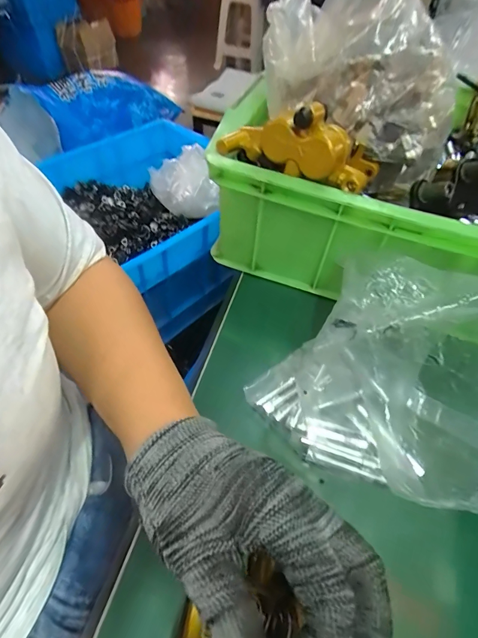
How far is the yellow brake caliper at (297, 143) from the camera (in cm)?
26.2
